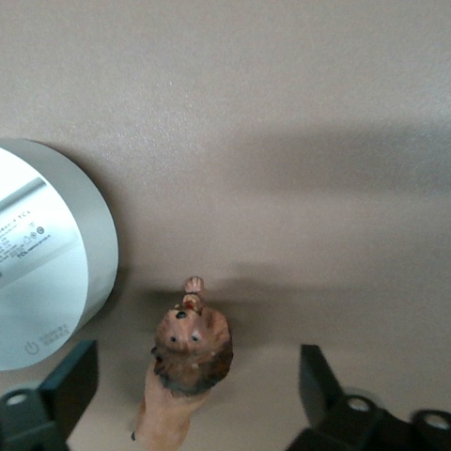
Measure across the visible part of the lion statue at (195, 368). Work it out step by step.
Physical span ≈ 2.9 cm
Endpoints: (152, 358), (225, 376)
Span in pixels = √((225 - 152)² + (376 - 358)²) = 75 px
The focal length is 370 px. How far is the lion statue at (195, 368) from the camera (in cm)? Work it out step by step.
Distance from the camera = focal length × physical span / span in pixels = 370 × 2.9 / 75 = 14.3 cm
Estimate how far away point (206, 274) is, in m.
0.198
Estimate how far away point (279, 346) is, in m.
0.203
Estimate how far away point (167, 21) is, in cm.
17.1
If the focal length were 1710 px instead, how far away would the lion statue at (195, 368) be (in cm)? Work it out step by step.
Distance from the camera = focal length × physical span / span in pixels = 1710 × 2.9 / 75 = 66.1 cm
